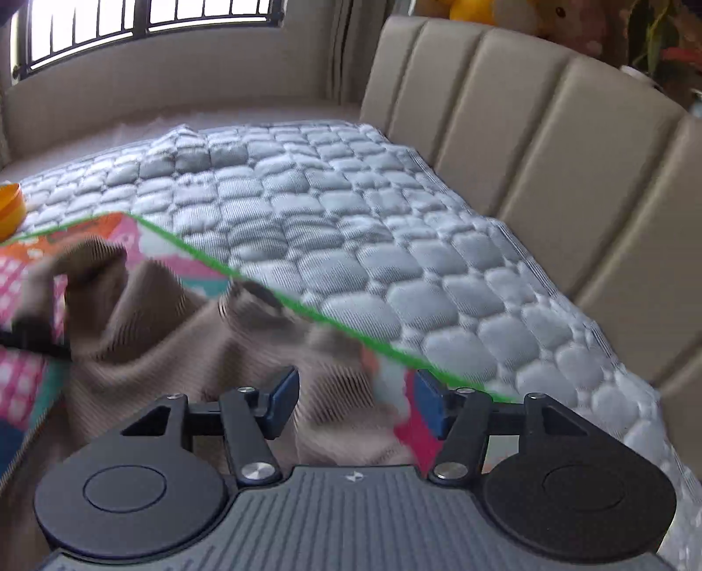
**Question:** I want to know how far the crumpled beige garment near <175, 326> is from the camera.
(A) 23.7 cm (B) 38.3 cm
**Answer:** A

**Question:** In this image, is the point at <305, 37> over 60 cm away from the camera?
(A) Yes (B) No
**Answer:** A

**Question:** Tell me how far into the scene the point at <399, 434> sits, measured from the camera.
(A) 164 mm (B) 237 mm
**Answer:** B

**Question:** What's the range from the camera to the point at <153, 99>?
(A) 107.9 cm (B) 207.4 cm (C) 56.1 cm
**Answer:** A

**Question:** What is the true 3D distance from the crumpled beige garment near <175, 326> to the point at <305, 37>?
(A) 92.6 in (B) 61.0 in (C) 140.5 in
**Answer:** B

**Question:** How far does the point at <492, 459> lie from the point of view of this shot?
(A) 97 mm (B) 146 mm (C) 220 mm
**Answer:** C

